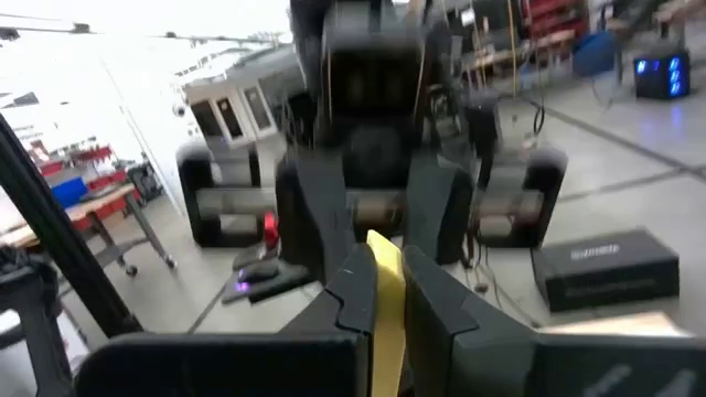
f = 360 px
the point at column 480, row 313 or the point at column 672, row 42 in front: The point at column 480, row 313.
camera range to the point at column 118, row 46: 11.8 ft.
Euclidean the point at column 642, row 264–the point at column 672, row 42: 11.5 ft.
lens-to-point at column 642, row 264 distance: 5.1 ft.
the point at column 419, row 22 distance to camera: 0.6 ft.
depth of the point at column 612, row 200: 7.8 ft.
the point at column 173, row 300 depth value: 10.0 ft.
